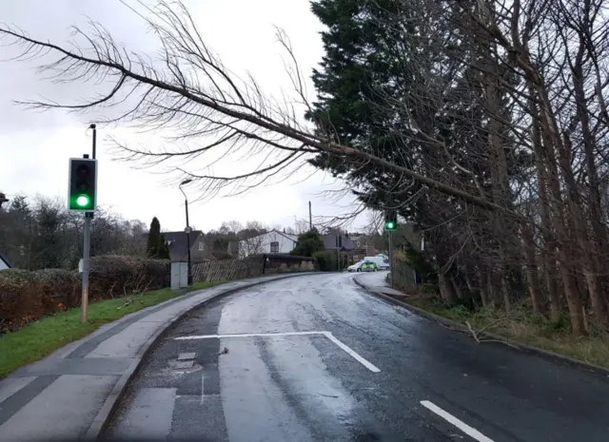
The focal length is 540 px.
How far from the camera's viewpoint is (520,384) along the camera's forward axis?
7582 mm

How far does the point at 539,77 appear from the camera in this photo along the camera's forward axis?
8758 mm

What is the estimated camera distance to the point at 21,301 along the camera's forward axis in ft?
41.5

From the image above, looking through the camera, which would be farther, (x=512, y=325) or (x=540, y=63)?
(x=512, y=325)

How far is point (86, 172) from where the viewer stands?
12.0 m

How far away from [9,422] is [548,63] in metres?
9.54

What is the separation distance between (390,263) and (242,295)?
6934mm

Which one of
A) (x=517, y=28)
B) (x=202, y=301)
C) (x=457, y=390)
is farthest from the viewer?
(x=202, y=301)

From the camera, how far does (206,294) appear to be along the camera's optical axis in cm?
2227

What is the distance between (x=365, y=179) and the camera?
10.9m

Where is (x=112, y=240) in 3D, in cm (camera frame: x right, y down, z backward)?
(-1510, 150, -4238)

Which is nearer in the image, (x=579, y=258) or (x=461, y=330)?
(x=579, y=258)

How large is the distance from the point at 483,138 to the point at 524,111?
2.17 m

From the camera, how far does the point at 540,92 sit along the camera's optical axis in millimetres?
9023

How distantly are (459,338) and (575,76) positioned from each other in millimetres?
5830

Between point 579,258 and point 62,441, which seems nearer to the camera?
point 62,441

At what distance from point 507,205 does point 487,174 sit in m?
2.45

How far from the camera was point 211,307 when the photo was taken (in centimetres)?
1798

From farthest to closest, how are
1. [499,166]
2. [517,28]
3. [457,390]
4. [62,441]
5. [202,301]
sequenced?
[202,301] → [499,166] → [517,28] → [457,390] → [62,441]

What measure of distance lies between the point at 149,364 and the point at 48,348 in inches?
73.1

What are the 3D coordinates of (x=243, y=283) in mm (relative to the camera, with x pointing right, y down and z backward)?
(-3279, 3355, -28750)

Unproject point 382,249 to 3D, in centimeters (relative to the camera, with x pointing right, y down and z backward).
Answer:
(434, 160, -3009)

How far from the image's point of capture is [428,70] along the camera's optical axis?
37.0ft
